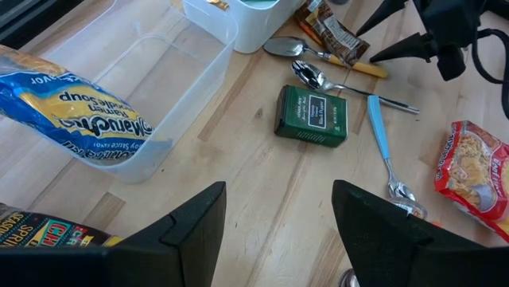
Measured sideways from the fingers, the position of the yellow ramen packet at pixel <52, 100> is 0.155 m left.
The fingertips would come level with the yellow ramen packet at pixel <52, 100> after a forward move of 0.082 m.
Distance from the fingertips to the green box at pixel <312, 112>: 0.209 m.
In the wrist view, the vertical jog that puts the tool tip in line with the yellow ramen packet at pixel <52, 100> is 0.024 m up.
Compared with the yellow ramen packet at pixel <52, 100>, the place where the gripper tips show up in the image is lower.
